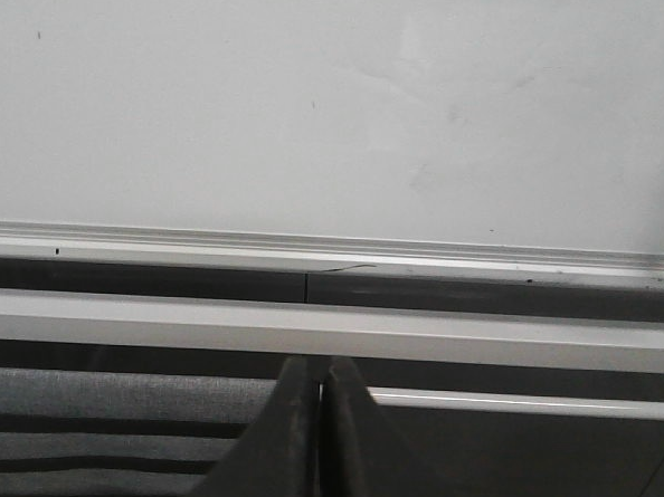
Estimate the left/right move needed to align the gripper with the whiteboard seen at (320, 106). right by 0.2 centimetres
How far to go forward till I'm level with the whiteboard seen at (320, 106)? 12.4 centimetres
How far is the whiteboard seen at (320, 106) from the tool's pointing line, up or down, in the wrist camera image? up by 4.5 centimetres
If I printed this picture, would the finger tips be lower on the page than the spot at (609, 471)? no
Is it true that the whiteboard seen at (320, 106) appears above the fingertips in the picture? yes
